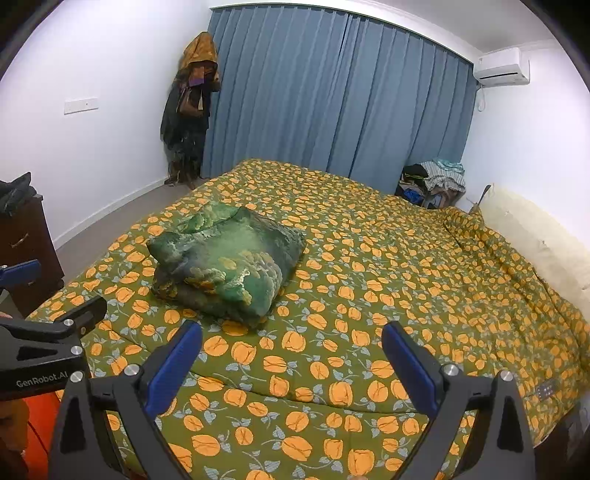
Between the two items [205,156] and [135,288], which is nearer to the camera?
[135,288]

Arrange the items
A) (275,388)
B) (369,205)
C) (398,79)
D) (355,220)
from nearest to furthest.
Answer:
(275,388)
(355,220)
(369,205)
(398,79)

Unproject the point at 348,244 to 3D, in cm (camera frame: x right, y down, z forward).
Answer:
(21.1, -3.9, 79.6)

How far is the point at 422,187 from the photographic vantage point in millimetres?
2178

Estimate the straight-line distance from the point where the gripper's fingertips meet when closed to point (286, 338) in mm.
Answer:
287

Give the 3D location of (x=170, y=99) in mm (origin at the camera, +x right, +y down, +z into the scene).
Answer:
(-1251, -1642, 1741)

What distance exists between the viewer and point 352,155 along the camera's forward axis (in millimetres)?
2309

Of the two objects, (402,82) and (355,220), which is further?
(402,82)

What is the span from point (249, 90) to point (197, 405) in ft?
9.236

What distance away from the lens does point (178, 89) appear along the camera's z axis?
169.2 centimetres

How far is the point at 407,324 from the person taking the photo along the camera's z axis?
478 mm

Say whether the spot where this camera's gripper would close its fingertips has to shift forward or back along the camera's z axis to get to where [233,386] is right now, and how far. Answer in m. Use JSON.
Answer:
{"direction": "forward", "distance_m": 0.162}

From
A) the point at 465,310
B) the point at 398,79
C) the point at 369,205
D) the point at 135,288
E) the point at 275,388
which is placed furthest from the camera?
the point at 398,79

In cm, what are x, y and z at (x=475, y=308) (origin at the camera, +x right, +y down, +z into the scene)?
(66.8, 19.1, 59.6)

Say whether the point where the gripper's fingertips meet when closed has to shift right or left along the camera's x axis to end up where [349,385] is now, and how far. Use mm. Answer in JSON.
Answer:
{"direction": "right", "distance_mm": 98}

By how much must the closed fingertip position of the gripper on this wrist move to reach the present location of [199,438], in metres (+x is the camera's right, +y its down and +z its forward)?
(-0.118, 0.202, 0.076)

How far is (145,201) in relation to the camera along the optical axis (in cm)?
189.0

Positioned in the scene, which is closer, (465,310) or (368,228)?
(465,310)

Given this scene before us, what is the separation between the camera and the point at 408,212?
1414mm

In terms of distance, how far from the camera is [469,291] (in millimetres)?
697

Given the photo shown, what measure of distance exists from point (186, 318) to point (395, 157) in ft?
8.295

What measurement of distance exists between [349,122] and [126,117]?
226.4 cm

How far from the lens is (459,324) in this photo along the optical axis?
512mm

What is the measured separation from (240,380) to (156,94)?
2.540 meters

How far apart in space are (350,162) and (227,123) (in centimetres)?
153.7

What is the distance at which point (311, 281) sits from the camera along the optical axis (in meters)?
0.549

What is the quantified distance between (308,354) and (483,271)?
1106 millimetres
